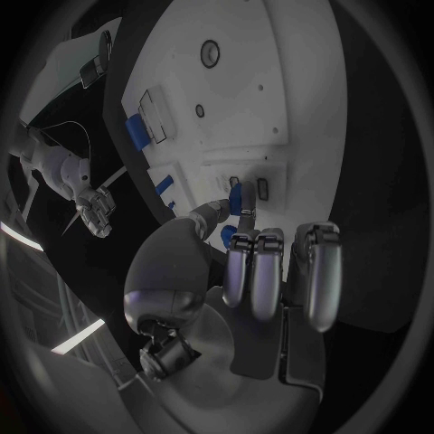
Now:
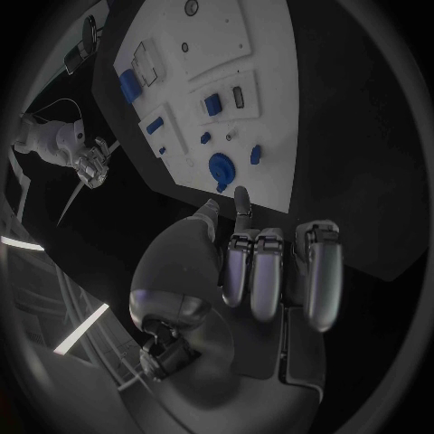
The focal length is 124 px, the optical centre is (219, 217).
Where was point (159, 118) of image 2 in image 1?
[169, 177]
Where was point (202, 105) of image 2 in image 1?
[217, 182]
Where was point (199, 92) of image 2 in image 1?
[215, 169]
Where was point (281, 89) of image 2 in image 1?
[315, 189]
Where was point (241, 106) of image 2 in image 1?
[265, 198]
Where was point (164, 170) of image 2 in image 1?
[172, 216]
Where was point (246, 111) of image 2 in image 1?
[270, 204]
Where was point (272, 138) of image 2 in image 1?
[294, 232]
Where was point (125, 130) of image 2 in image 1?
[134, 167]
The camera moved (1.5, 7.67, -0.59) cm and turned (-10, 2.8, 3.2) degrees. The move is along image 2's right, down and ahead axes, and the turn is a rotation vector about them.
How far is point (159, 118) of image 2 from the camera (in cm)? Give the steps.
Match in image 1: (169, 177)
Lens distortion: too large to triangulate
Depth by eye ≈ 22.0 cm
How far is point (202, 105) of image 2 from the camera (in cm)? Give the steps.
Match in image 1: (217, 182)
Lens distortion: too large to triangulate
Depth by eye ≈ 16.8 cm
